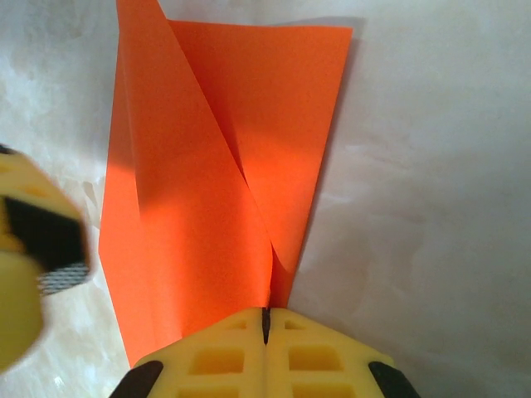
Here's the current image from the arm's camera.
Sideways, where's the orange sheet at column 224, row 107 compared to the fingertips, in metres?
Left by 0.013 metres
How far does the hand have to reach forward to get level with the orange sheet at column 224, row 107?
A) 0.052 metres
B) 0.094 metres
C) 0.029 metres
C)
